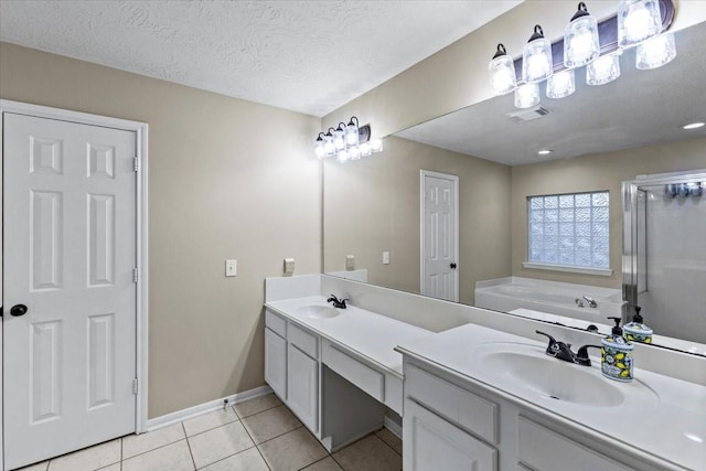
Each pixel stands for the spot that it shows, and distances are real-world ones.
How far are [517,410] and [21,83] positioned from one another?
9.43 ft

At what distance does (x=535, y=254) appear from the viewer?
1.54 m

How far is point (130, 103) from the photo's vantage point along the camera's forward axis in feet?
7.02

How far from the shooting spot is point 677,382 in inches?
42.9

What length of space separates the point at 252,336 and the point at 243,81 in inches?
75.7

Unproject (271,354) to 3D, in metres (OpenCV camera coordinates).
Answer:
(-0.62, 0.91, 2.49)

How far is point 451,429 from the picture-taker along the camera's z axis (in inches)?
44.6

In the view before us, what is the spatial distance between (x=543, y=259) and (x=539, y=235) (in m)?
0.11

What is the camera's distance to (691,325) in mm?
1142

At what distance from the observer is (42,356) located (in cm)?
191

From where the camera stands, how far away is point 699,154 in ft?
3.58

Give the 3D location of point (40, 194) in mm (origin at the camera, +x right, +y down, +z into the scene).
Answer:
(-1813, -237, 1889)

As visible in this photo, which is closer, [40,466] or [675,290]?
[675,290]

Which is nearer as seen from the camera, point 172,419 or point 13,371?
point 13,371

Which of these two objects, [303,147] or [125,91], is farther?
[303,147]

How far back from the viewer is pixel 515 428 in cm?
97

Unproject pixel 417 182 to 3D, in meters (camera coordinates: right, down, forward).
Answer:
(0.42, -0.35, 2.12)

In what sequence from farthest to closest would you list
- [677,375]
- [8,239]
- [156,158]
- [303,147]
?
[303,147], [156,158], [8,239], [677,375]

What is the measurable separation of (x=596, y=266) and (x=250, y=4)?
1.94 m

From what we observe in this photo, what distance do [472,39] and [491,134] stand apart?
0.51 metres

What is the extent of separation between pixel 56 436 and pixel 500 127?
10.1 feet

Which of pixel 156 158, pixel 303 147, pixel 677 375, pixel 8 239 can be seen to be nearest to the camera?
pixel 677 375

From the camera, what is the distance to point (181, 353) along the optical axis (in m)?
2.32
